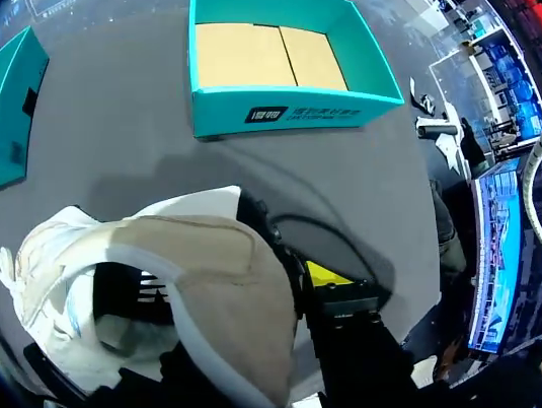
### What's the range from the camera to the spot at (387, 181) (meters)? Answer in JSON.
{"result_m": 0.466}

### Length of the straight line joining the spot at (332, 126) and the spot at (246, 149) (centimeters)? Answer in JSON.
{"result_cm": 18.9}

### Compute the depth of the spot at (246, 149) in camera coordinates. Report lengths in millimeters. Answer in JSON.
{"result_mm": 362}

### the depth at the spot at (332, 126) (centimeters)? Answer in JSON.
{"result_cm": 41.2}

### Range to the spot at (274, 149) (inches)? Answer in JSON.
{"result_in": 14.9}

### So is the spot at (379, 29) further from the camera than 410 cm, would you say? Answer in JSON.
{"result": false}

